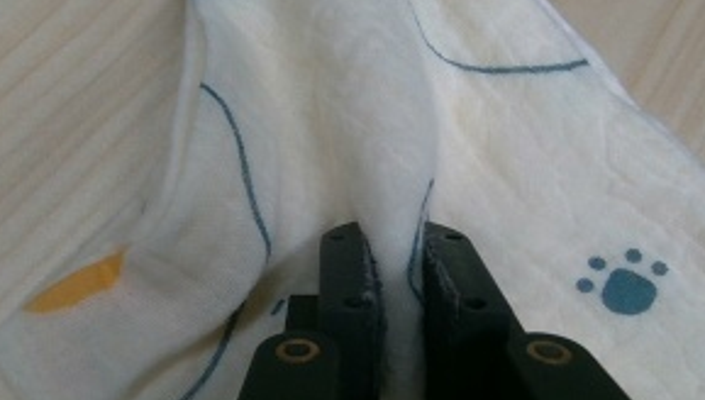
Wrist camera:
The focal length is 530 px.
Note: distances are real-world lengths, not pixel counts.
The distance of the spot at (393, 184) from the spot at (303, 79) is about one inch.
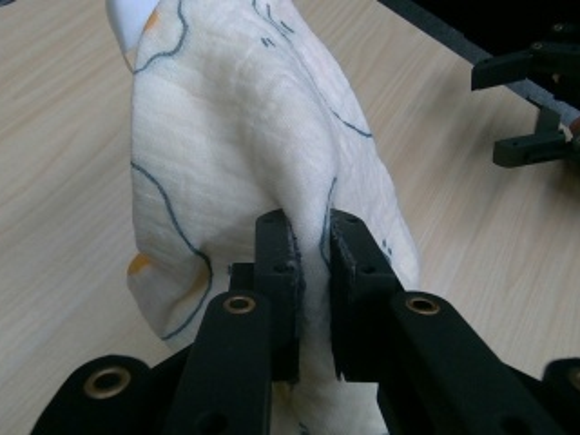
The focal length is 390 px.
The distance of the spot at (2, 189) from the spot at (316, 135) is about nine inches.
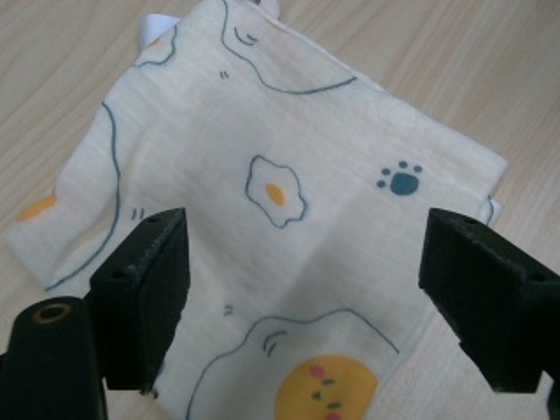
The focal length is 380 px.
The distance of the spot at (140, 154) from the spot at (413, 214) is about four inches.
